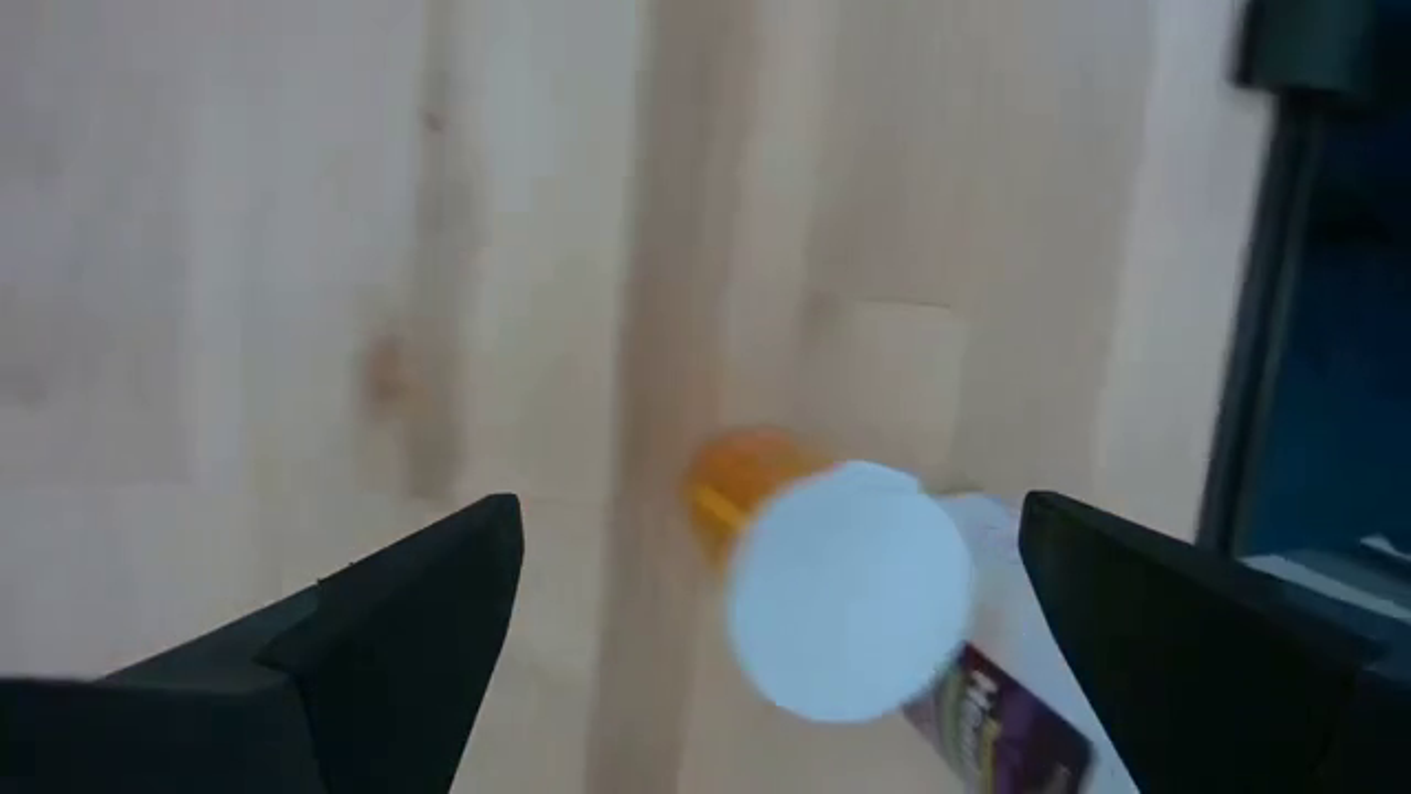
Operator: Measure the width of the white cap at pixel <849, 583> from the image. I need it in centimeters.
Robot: about 4.5cm
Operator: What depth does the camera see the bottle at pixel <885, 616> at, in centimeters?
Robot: about 12.8cm
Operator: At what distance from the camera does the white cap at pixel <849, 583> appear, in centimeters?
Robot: about 12.5cm
